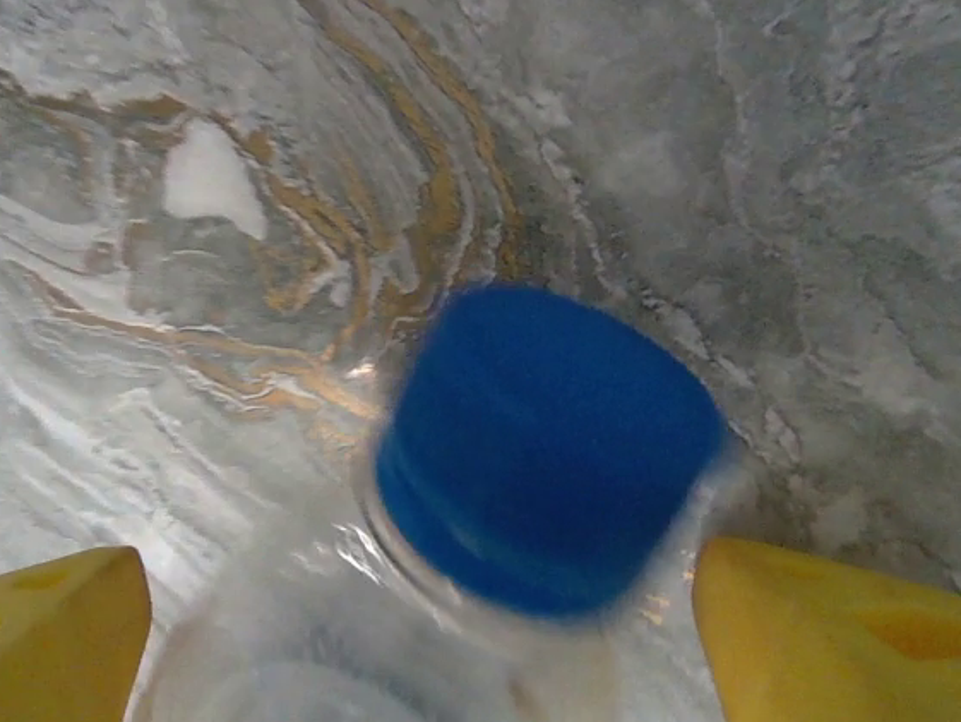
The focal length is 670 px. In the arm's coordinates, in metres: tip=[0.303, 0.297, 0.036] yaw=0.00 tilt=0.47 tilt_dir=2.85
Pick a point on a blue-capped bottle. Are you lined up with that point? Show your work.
Blue-capped bottle: pixel (434, 601)
Spot straight below the gripper: (438, 554)
Gap right in the image: about -0.005 m
Gap up in the image: about -0.018 m
Image right, in the arm's axes = (cos(yaw), sin(yaw)) = (cos(0.00), sin(0.00)) = (1.000, 0.000)
Image up, in the arm's axes = (-sin(yaw), cos(yaw)) = (0.000, 1.000)
Move = gap right * image right + gap up * image up = -0.005 * (1.000, 0.000) + (-0.018) * (0.000, 1.000) = (-0.005, -0.018) m
New position = tip + move = (0.303, 0.297) + (-0.005, -0.018) = (0.298, 0.279) m
Distance to move = sqrt((-0.005)^2 + (-0.018)^2) = 0.019 m
Lined up (within 0.02 m)? 0.019 < 0.02, so yes
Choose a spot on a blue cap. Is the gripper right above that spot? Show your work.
Blue cap: pixel (547, 443)
Spot straight below the gripper: (438, 554)
Gap right in the image: about 0.015 m
Gap up in the image: about 0.020 m
Image right, in the arm's axes = (cos(yaw), sin(yaw)) = (cos(0.00), sin(0.00)) = (1.000, 0.000)
Image up, in the arm's axes = (-sin(yaw), cos(yaw)) = (0.000, 1.000)
Move = gap right * image right + gap up * image up = 0.015 * (1.000, 0.000) + 0.020 * (0.000, 1.000) = (0.015, 0.020) m
New position = tip + move = (0.303, 0.297) + (0.015, 0.020) = (0.318, 0.317) m
Distance to move = sqrt(0.015^2 + 0.020^2) = 0.025 m
Lined up (within 0.02 m)? 0.025 >= 0.02, so no
